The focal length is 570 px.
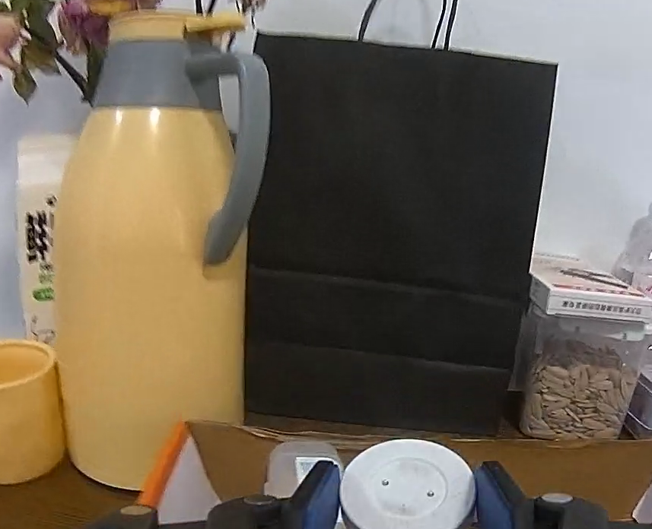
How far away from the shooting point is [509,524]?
9.9 centimetres

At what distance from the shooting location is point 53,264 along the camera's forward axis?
35.4 centimetres

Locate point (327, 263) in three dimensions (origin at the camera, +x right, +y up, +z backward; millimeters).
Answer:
(1, 1, -473)

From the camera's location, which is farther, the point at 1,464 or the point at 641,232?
the point at 641,232

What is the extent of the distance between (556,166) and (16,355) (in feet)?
1.73

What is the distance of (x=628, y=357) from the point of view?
43.9 cm

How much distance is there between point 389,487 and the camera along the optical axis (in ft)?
0.45

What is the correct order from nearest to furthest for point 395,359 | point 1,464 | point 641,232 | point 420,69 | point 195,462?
point 195,462
point 1,464
point 420,69
point 395,359
point 641,232

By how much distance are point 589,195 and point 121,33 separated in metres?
0.46

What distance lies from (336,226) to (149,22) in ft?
0.74

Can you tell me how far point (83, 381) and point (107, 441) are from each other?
4.3 centimetres

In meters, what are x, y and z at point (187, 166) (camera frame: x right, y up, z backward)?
(-0.085, 0.060, -0.335)

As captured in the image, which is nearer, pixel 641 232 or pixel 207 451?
pixel 207 451

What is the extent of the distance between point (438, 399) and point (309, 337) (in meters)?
0.12

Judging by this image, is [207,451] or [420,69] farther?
[420,69]

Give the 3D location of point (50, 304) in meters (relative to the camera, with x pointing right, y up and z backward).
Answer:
(-0.227, -0.026, -0.427)

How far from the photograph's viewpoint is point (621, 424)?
0.45 m

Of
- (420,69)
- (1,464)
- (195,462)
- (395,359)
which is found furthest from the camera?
(395,359)

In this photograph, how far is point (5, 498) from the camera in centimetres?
32.6

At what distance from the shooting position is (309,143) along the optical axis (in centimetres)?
46.1

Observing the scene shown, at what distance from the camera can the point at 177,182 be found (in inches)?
13.09

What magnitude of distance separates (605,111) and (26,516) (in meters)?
0.62

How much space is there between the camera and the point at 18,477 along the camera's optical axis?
0.34 meters
